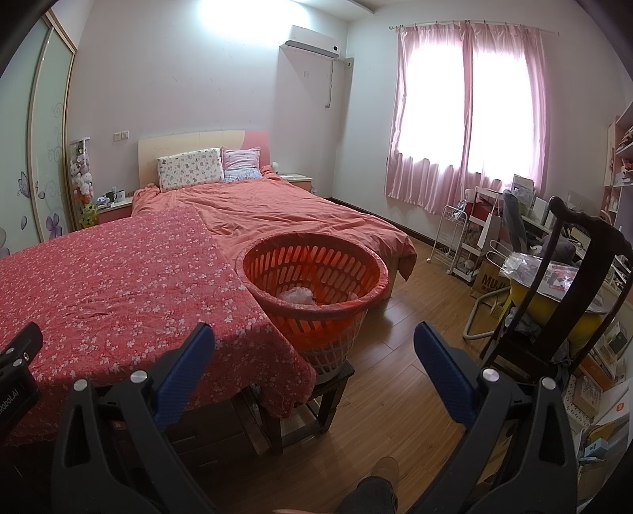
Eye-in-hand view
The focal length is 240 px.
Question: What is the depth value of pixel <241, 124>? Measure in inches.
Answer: 94.2 in or so.

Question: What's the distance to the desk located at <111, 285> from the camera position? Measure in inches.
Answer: Roughly 12.4 in.

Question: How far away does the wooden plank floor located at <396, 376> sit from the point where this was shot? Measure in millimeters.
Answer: It's roughly 1028 mm from the lens.

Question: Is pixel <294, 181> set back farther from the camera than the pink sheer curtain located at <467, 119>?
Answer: yes

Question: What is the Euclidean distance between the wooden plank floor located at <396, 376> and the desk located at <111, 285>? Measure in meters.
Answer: Somewhere around 1.156 m.

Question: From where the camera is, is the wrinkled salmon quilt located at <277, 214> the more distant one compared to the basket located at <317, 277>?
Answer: yes

